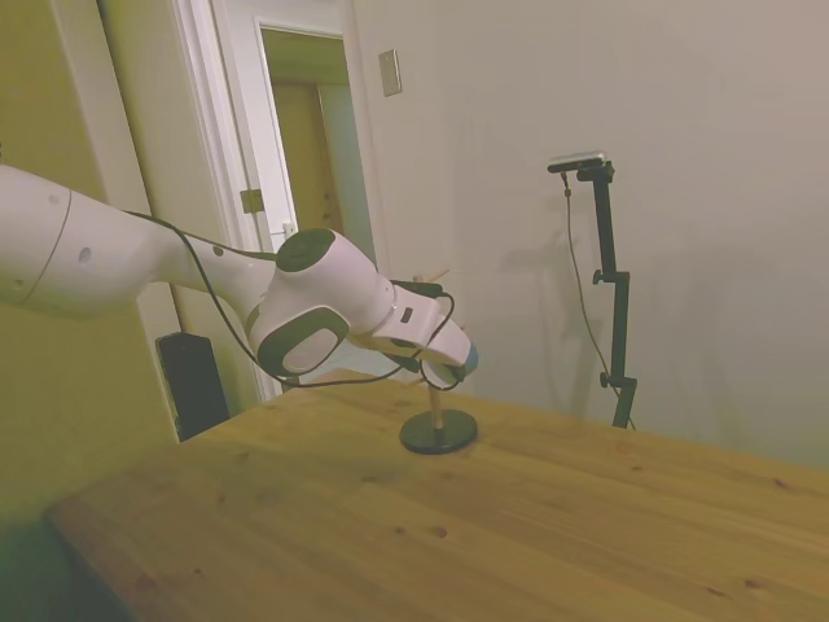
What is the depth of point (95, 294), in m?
0.428
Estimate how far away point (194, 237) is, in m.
0.580
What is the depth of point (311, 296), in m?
0.556
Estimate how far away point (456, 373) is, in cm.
74.8
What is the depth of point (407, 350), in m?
0.706
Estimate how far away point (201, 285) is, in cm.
60.8
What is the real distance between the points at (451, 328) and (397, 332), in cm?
7.2
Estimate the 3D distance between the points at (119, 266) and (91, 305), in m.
0.041
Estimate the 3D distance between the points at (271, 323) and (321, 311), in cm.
5.7
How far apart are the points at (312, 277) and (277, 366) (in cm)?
11.3
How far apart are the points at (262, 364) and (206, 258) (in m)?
0.139
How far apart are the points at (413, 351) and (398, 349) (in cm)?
2.8
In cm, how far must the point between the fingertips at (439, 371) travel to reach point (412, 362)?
4.6
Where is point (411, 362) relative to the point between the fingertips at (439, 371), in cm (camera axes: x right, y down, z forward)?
-4.5, -1.4, 0.4
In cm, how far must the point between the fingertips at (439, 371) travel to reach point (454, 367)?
8.0
